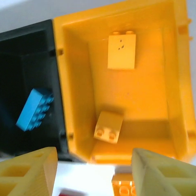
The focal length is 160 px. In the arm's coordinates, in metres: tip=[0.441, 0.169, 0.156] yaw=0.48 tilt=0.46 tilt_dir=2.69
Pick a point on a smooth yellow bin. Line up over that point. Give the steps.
Smooth yellow bin: pixel (181, 81)
Where the gripper would land: (122, 112)
Error right in the image: about 0.057 m
Error up in the image: about 0.044 m
Image right, in the arm's axes = (cos(yaw), sin(yaw)) = (cos(0.48), sin(0.48)) = (0.887, 0.462)
Image up, in the arm's axes = (-sin(yaw), cos(yaw)) = (-0.462, 0.887)
Move = error right * image right + error up * image up = 0.057 * (0.887, 0.462) + 0.044 * (-0.462, 0.887) = (0.030, 0.065) m
Goal = tip + move = (0.441, 0.169) + (0.030, 0.065) = (0.471, 0.234) m
Length of the move = sqrt(0.030^2 + 0.065^2) = 0.072 m
Lined up to begin with (within 0.02 m)? 0.072 >= 0.02, so no
